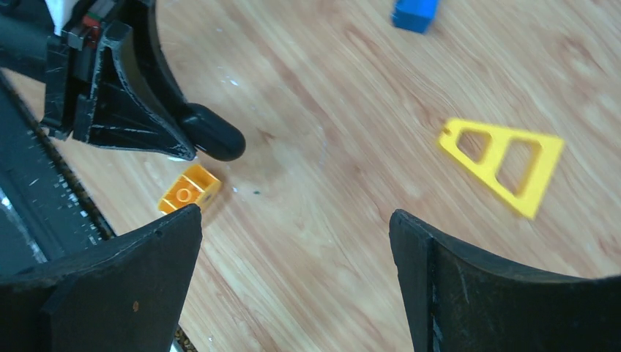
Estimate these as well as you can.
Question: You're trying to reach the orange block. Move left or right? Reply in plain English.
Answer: Relative to the gripper, the orange block is on the left.

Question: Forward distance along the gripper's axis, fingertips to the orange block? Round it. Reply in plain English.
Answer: In the pointing direction, the distance still to close between the jaws and the orange block is 0.11 m.

